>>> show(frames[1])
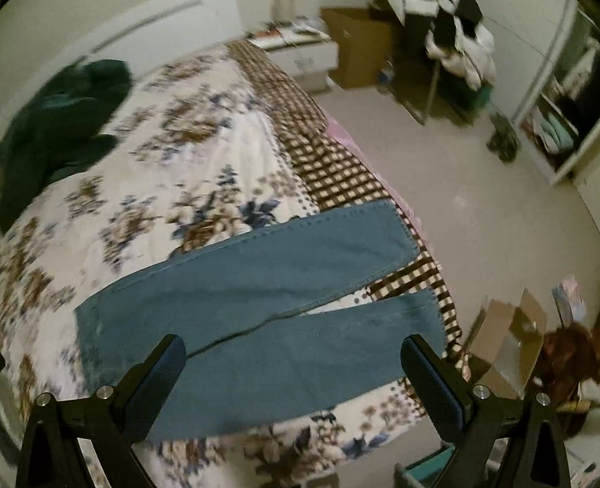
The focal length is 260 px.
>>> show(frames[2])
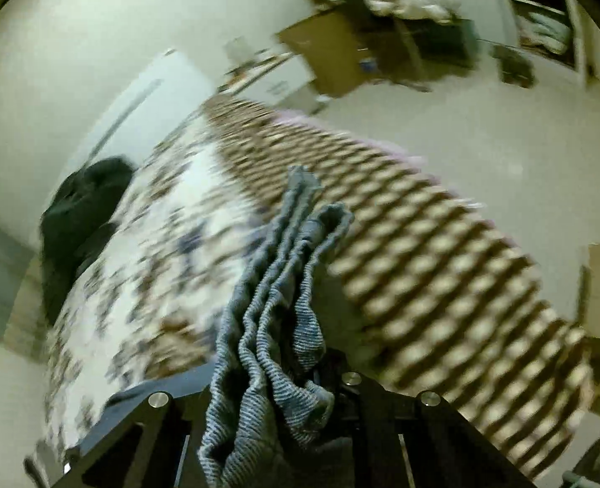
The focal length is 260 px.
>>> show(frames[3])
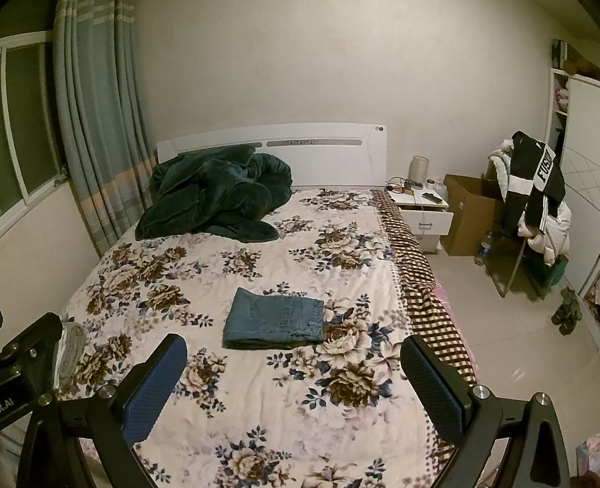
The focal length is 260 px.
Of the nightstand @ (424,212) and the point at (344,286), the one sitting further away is the nightstand @ (424,212).
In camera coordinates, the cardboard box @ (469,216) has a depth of 68 inches.
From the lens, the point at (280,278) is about 42 inches away.
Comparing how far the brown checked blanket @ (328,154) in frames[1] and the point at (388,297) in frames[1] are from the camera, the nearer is the point at (388,297) in frames[1].
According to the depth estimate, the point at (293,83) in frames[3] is 64 inches from the camera.
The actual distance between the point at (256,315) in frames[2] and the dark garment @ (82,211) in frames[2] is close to 52 inches.
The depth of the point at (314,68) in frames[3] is 62 inches.
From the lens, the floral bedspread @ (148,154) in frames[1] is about 27 inches away.
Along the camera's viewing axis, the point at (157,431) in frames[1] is 14 inches out.
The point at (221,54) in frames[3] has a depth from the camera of 58 inches.
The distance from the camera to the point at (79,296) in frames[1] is 19 inches.
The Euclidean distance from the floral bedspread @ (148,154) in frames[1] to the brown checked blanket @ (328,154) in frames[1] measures 22 inches.
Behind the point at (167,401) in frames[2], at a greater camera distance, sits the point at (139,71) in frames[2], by 41 inches.
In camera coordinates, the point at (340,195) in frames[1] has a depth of 22 inches.
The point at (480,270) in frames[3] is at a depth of 71 inches.
